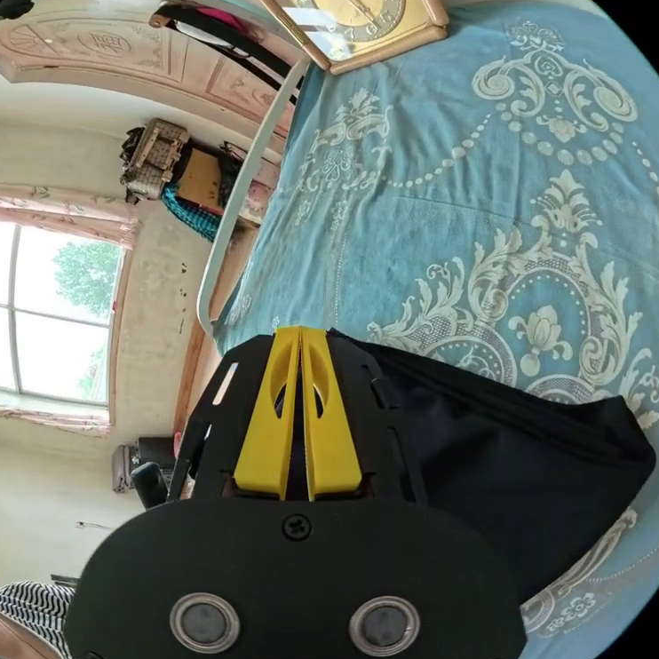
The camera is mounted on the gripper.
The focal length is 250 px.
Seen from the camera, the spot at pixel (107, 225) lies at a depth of 1.8 m.
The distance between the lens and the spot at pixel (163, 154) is 1.3 m.
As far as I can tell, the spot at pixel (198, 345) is 3.1 m from the camera.
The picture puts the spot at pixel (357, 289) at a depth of 0.4 m.
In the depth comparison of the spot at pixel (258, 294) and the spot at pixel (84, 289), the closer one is the spot at pixel (258, 294).
